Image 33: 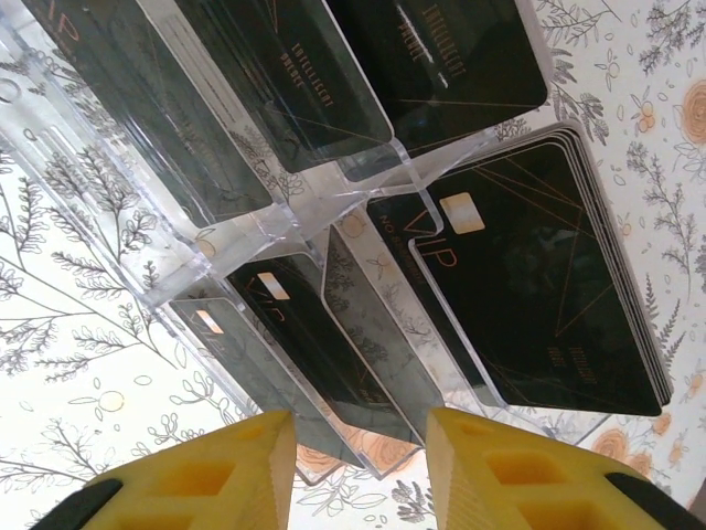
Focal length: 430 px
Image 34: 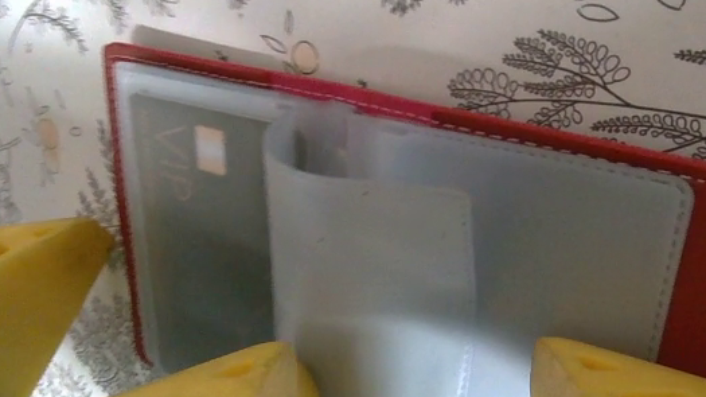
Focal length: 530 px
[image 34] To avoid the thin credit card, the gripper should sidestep right.
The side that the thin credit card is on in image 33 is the right.
